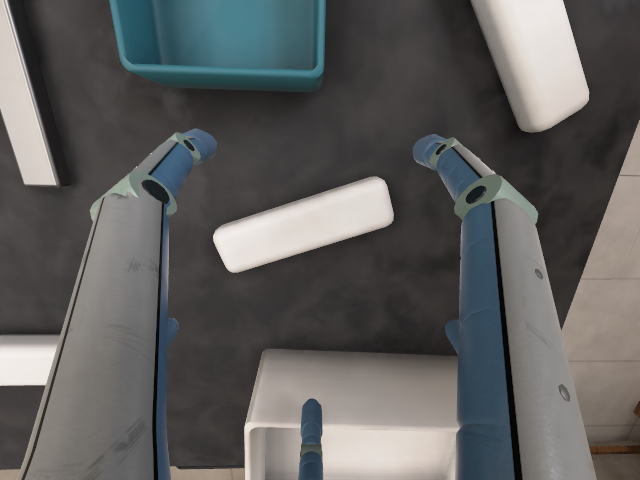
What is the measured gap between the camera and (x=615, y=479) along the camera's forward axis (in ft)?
4.426

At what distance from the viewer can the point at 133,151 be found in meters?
0.233

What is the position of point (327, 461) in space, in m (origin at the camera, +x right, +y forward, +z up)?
(0.010, 0.359, -0.296)

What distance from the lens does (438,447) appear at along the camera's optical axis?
14.06 inches

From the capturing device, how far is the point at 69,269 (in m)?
0.266

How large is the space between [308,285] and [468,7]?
27.1 cm

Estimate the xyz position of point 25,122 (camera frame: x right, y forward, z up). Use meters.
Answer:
(-0.231, 0.210, 0.092)

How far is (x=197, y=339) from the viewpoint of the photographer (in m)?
0.298

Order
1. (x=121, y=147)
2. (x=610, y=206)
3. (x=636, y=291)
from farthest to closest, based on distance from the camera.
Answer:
(x=636, y=291) → (x=610, y=206) → (x=121, y=147)

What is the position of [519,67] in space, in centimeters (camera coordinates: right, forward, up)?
(14.8, 19.9, 12.8)

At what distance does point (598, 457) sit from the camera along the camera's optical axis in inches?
56.93

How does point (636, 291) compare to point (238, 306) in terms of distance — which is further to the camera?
point (636, 291)

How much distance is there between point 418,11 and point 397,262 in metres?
0.211

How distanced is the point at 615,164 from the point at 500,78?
146 millimetres

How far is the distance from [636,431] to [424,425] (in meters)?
2.321

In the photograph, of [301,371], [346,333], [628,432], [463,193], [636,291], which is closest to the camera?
[463,193]

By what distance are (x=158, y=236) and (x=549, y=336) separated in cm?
7.6

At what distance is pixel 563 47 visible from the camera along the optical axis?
0.632ft

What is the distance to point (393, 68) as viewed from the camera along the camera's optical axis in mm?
220

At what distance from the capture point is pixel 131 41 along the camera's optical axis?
0.174m

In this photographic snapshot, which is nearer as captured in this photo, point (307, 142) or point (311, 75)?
point (311, 75)

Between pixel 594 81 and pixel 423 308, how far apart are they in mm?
250
